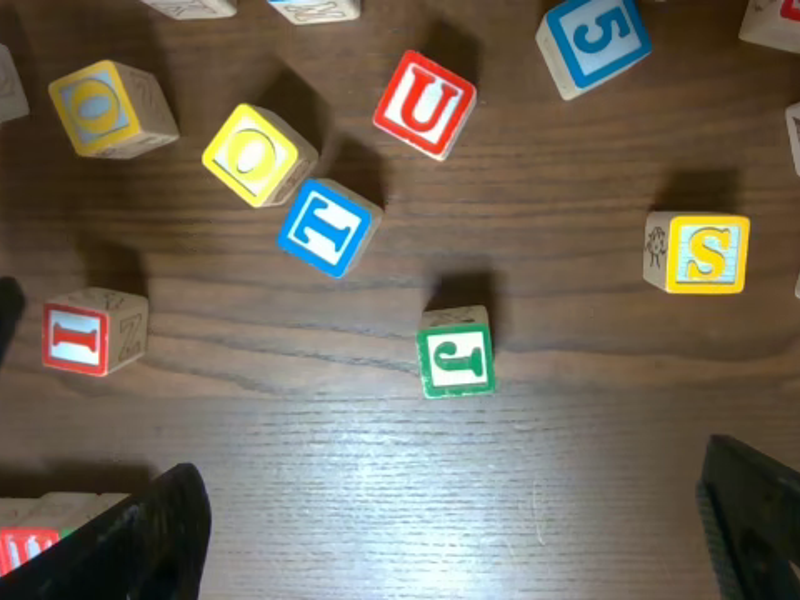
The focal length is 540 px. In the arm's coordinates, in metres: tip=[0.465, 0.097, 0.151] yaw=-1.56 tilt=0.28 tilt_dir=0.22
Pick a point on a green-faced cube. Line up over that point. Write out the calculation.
Green-faced cube: pixel (454, 342)
Spot straight below the gripper: (456, 334)
Error right in the image ~ -0.001 m
Error up in the image ~ -0.004 m
Image right, in the arm's axes = (cos(yaw), sin(yaw)) = (cos(-1.56), sin(-1.56)) = (0.011, -1.000)
Image up, in the arm's axes = (-sin(yaw), cos(yaw)) = (1.000, 0.011)
Move = error right * image right + error up * image up = -0.001 * (0.011, -1.000) + (-0.004) * (1.000, 0.011) = (-0.004, 0.001) m
Target = tip + move = (0.465, 0.097) + (-0.004, 0.001) = (0.461, 0.098) m
Distance to move = sqrt((-0.004)**2 + 0.001**2) = 0.004 m
Lined up before the move (within 0.02 m)? 0.004 < 0.02, so yes
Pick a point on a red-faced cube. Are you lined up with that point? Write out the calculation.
Red-faced cube: pixel (429, 100)
Spot straight below the gripper: (456, 334)
Error right in the image ~ -0.011 m
Error up in the image ~ 0.090 m
Image right, in the arm's axes = (cos(yaw), sin(yaw)) = (cos(-1.56), sin(-1.56)) = (0.011, -1.000)
Image up, in the arm's axes = (-sin(yaw), cos(yaw)) = (1.000, 0.011)
Move = error right * image right + error up * image up = -0.011 * (0.011, -1.000) + 0.090 * (1.000, 0.011) = (0.090, 0.012) m
Target = tip + move = (0.465, 0.097) + (0.090, 0.012) = (0.555, 0.109) m
Distance to move = sqrt(0.090**2 + 0.012**2) = 0.091 m
Lined up (within 0.02 m)? 0.091 >= 0.02, so no
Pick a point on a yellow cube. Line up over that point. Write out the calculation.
Yellow cube: pixel (117, 119)
Spot straight below the gripper: (456, 334)
Error right in the image ~ -0.134 m
Error up in the image ~ 0.084 m
Image right, in the arm's axes = (cos(yaw), sin(yaw)) = (cos(-1.56), sin(-1.56)) = (0.011, -1.000)
Image up, in the arm's axes = (-sin(yaw), cos(yaw)) = (1.000, 0.011)
Move = error right * image right + error up * image up = -0.134 * (0.011, -1.000) + 0.084 * (1.000, 0.011) = (0.083, 0.135) m
Target = tip + move = (0.465, 0.097) + (0.083, 0.135) = (0.548, 0.232) m
Distance to move = sqrt(0.083**2 + 0.135**2) = 0.158 m
Lined up before the move (within 0.02 m)? 0.158 >= 0.02, so no
